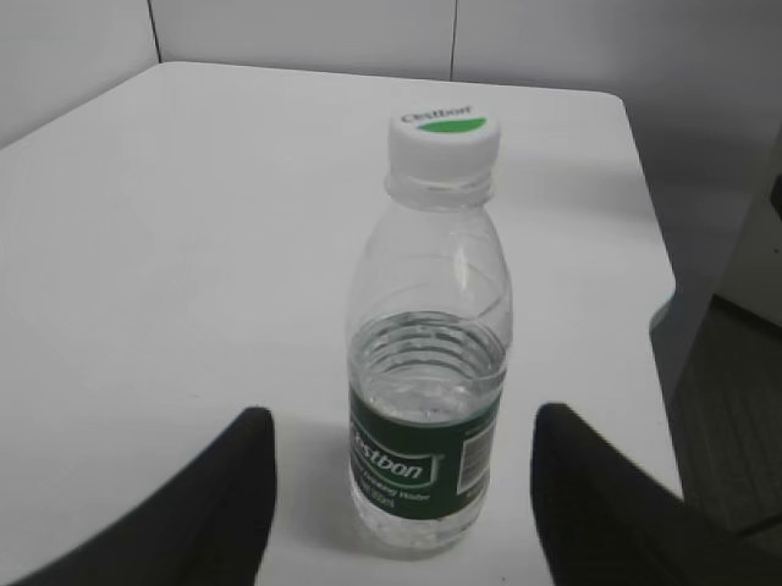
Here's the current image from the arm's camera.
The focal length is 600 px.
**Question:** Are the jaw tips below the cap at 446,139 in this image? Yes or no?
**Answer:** Yes.

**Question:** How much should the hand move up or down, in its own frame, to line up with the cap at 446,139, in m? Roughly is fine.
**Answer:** Move the gripper 0.05 m up.

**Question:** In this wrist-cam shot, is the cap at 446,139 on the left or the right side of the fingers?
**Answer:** Should be right.

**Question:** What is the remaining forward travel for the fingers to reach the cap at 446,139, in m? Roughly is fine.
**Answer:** The cap at 446,139: 0.06 m.

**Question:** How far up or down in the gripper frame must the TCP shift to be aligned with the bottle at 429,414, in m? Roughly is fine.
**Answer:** The gripper should go 0.04 m down.

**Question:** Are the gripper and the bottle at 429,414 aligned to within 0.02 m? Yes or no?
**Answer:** No.

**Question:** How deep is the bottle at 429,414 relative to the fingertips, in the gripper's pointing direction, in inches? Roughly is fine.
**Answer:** Around 3 in forward.

